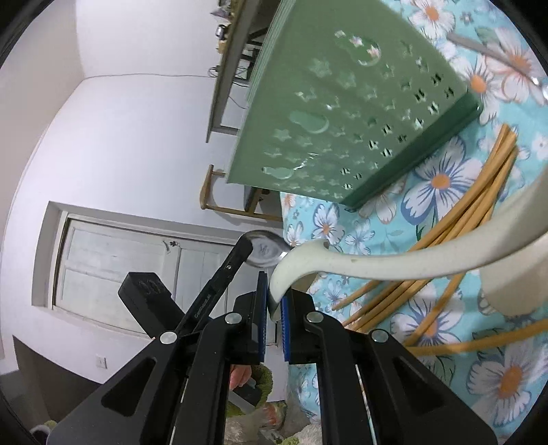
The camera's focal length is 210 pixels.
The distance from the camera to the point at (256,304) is 94 mm.
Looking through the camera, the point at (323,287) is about 233 mm away.
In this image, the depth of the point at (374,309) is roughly 145 mm.
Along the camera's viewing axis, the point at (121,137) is 1299 mm out.
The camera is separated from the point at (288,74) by 60 mm.
